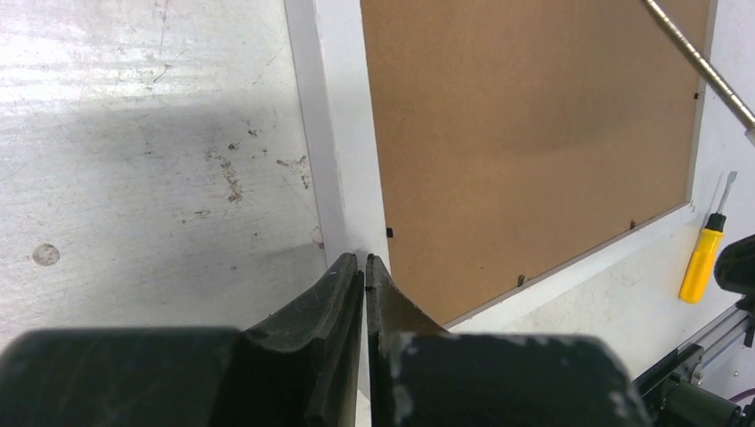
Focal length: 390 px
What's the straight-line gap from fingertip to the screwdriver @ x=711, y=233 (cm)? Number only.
44.6

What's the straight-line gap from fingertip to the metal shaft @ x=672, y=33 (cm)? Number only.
29.5

